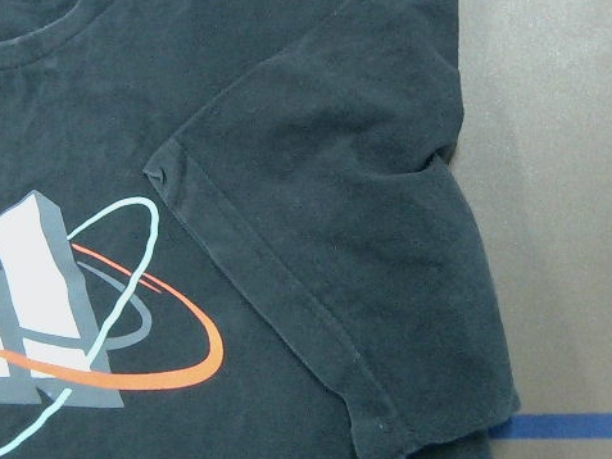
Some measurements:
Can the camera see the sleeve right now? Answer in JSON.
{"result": true}

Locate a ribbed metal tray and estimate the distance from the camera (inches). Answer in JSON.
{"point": null, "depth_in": null}

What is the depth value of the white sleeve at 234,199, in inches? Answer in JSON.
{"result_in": null}

